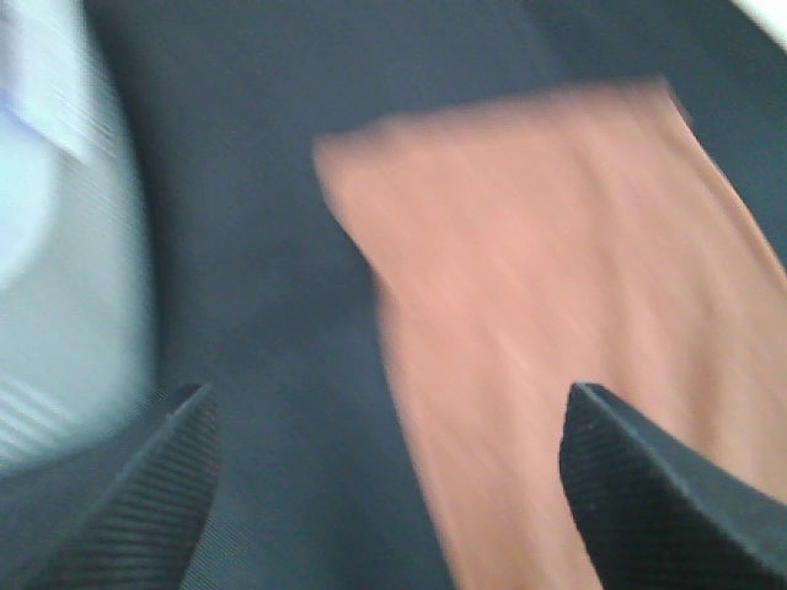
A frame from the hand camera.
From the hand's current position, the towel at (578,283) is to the right.
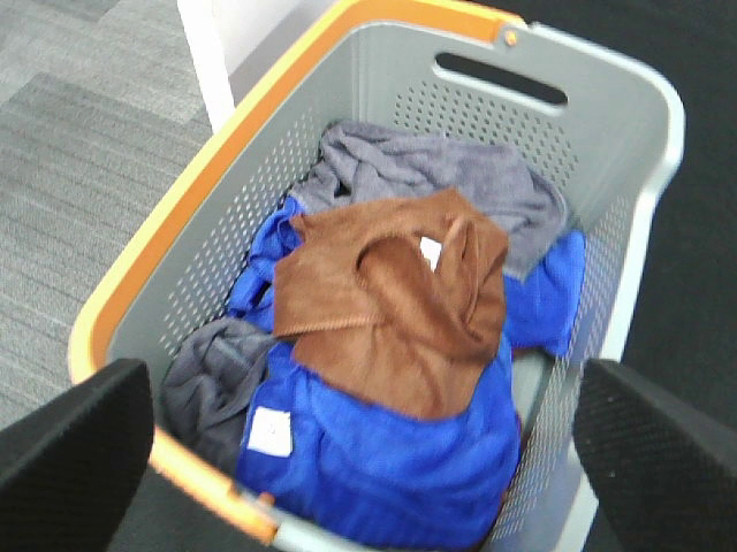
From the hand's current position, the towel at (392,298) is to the right.
